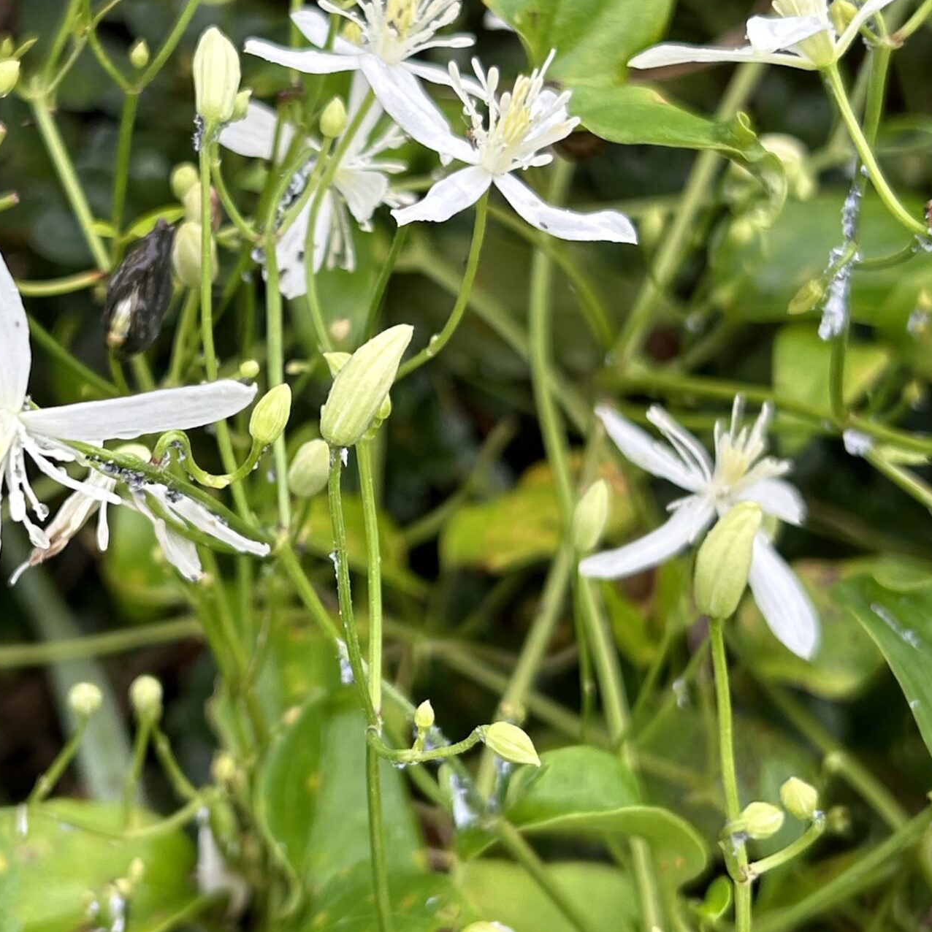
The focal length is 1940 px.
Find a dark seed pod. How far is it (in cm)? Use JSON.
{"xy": [139, 294], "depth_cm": 14.3}
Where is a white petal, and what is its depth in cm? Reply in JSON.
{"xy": [140, 413], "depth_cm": 12.5}
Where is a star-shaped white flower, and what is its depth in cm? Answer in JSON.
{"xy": [3, 421], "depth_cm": 13.3}
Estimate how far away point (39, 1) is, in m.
0.21
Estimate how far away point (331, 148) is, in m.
0.15
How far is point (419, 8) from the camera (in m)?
0.15
